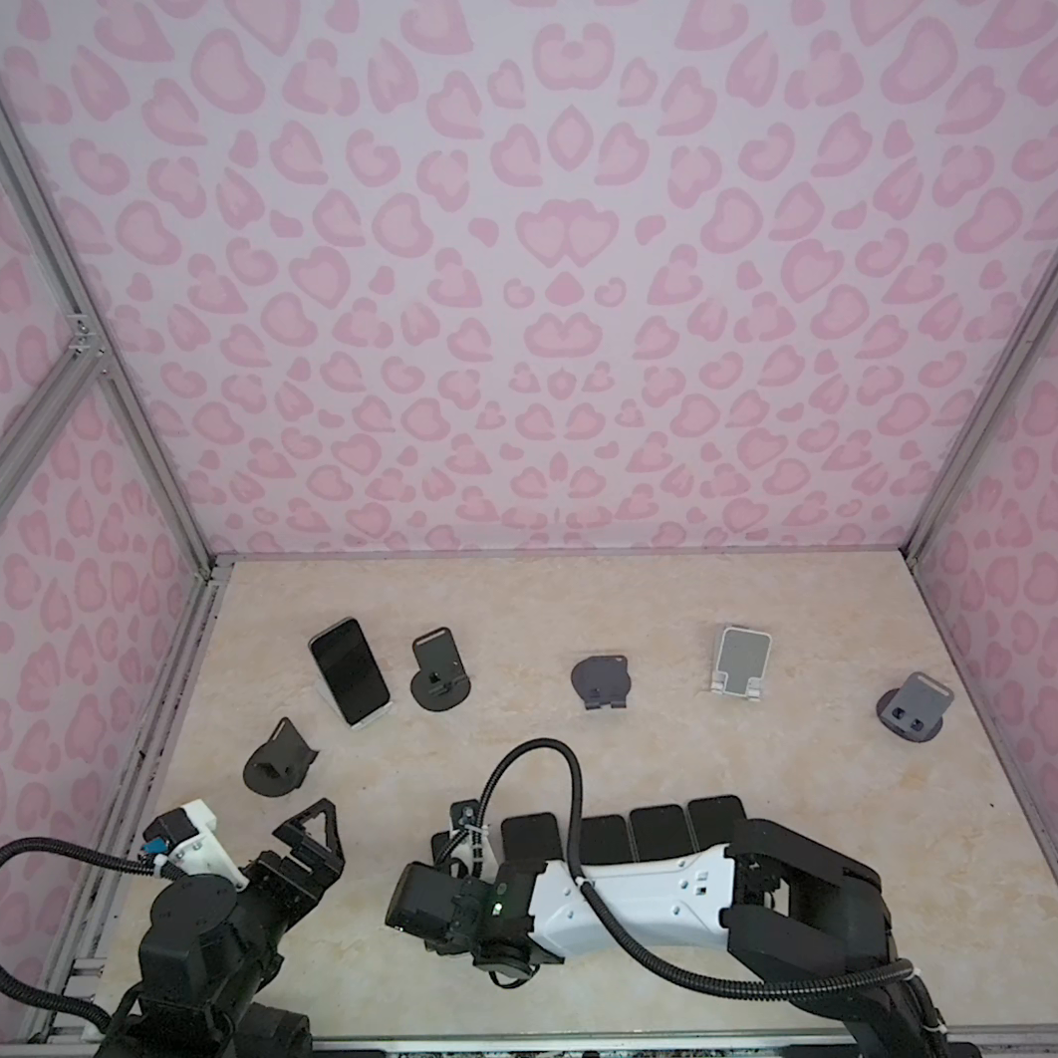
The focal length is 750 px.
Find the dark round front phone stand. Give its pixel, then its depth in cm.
(279, 767), 92.2 cm
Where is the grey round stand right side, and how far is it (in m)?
(914, 712), 0.996 m
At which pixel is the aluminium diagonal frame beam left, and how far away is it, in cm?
(20, 443), 79.1 cm
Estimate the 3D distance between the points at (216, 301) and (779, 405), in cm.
76.8
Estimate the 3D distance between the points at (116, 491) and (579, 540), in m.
0.69
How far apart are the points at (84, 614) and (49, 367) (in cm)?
30.1
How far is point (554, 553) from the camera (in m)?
1.25
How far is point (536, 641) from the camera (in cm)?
112.3
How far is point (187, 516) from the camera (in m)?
1.18
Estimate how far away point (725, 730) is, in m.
1.02
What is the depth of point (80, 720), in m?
0.94
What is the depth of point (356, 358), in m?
1.00
